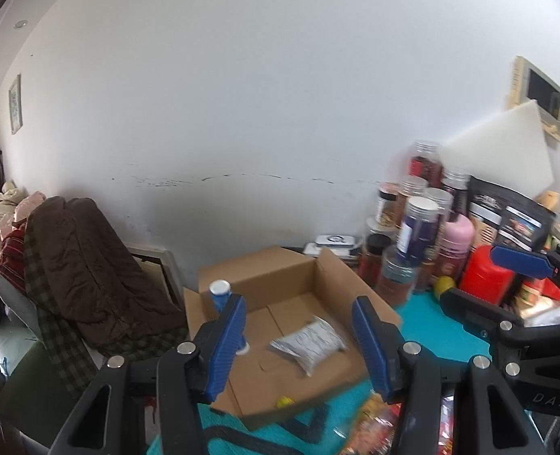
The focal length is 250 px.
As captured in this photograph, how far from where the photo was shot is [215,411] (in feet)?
0.964

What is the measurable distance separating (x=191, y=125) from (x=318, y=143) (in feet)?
1.126

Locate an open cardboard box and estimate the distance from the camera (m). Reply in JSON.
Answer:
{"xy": [334, 273], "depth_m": 0.432}

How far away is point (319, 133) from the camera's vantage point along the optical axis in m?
0.540

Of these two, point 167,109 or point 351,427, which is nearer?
point 351,427

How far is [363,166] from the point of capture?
0.550 metres

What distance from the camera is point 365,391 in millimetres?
310

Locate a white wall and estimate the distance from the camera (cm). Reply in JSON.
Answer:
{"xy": [257, 123], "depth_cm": 56.3}

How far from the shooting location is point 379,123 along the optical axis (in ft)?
1.607

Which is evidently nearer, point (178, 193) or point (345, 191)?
point (345, 191)

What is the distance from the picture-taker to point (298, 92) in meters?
0.504

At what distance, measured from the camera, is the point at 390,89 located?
0.444 metres

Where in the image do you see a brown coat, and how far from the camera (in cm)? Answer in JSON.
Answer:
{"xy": [83, 269], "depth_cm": 54.6}

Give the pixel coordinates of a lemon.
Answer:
(444, 285)

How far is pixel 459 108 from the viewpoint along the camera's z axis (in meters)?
0.409

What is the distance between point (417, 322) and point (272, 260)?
0.335 m

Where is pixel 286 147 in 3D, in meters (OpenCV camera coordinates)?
(0.013, -0.192, 0.576)

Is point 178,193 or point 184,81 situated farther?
point 178,193

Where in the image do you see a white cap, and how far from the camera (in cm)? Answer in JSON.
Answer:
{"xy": [220, 286], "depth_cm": 33.5}

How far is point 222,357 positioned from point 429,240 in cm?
40.7

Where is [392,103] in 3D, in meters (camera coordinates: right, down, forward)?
(0.243, -0.276, 0.459)

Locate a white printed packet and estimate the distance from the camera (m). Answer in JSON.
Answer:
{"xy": [310, 342], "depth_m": 0.363}

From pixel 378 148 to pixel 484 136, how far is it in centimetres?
27.2
